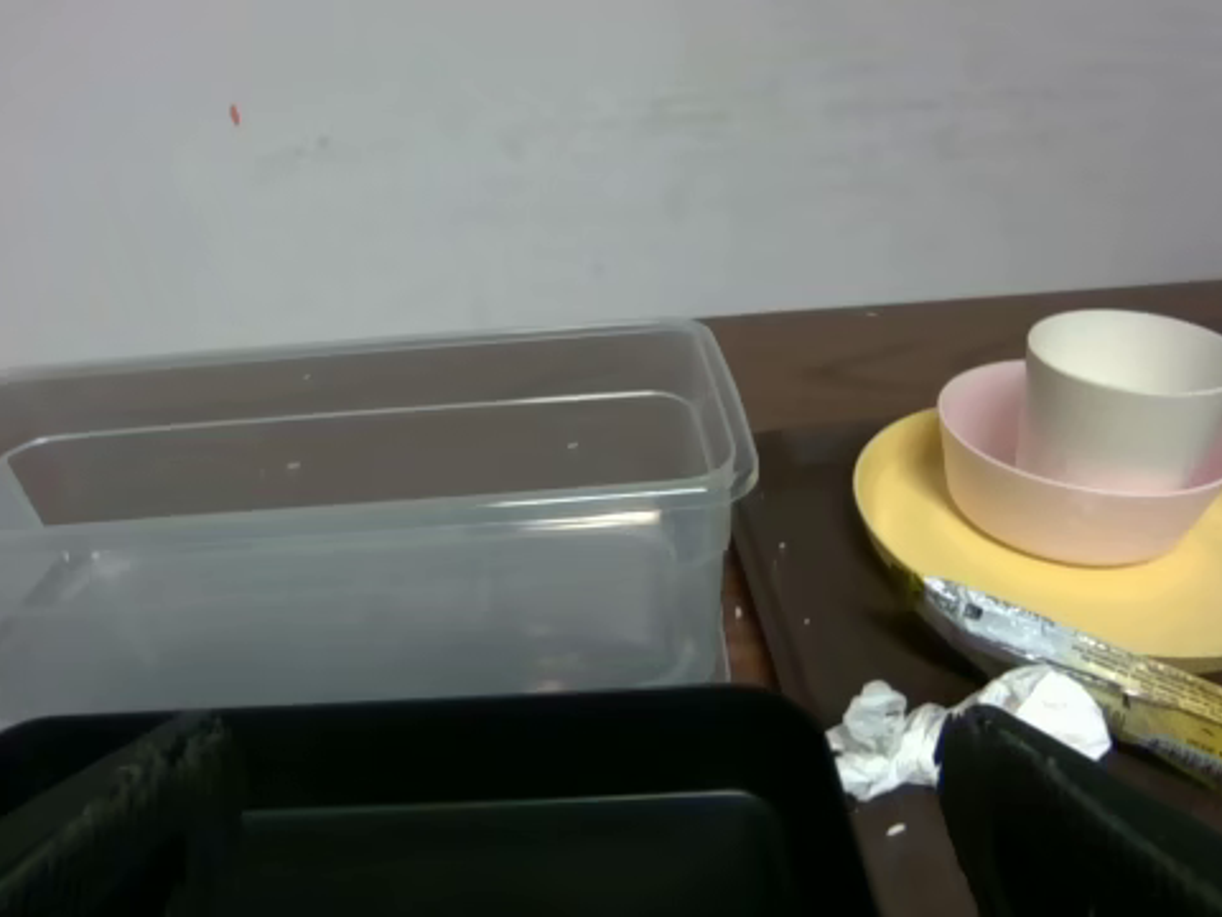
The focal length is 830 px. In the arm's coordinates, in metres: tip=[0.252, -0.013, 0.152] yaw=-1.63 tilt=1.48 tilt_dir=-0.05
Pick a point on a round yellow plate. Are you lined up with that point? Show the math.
Round yellow plate: at (1207, 607)
Going straight down, the gripper lands: below the image
Offset right in the image ~ 0.236 m
Offset up in the image ~ 0.180 m
Image right, in the arm's axes = (cos(yaw), sin(yaw)) = (cos(-1.63), sin(-1.63)) = (-0.059, -0.998)
Image up, in the arm's axes = (-sin(yaw), cos(yaw)) = (0.998, -0.059)
Move = offset right * image right + offset up * image up = 0.236 * (-0.059, -0.998) + 0.180 * (0.998, -0.059) = (0.166, -0.246) m
Goal = tip + move = (0.252, -0.013) + (0.166, -0.246) = (0.418, -0.259) m
Distance to move = sqrt(0.166**2 + (-0.246)**2) = 0.297 m
Lined up (within 0.02 m)? 0.297 >= 0.02, so no
